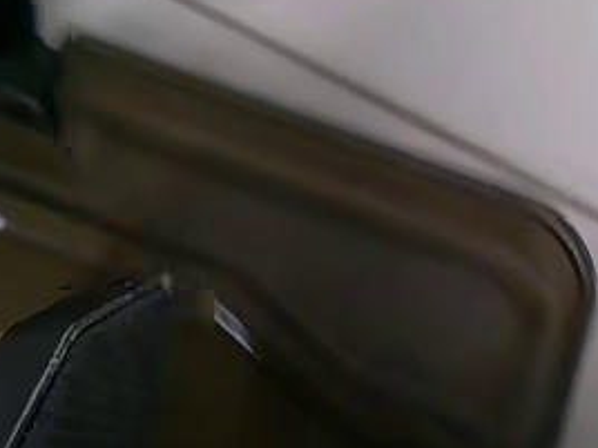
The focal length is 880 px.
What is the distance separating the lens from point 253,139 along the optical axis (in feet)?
0.407

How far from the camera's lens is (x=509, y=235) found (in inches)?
4.71

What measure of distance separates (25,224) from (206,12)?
5.3cm

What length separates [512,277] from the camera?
0.114m

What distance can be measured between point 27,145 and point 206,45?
38mm

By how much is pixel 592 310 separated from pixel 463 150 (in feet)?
0.108

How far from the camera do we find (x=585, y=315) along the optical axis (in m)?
0.128

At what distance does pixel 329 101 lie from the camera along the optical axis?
145mm

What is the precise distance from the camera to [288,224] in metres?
0.119

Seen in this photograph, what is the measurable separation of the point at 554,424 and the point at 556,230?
1.24 inches

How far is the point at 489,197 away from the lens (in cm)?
13.6

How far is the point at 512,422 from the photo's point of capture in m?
0.113

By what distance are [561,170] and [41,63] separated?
0.081 meters

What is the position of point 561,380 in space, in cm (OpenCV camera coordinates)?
(3.7, 2.2, 12.1)

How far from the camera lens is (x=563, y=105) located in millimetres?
147

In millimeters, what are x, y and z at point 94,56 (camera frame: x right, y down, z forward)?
(-29, -24, 128)

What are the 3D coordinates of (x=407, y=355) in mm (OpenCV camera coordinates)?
(14, 17, 111)
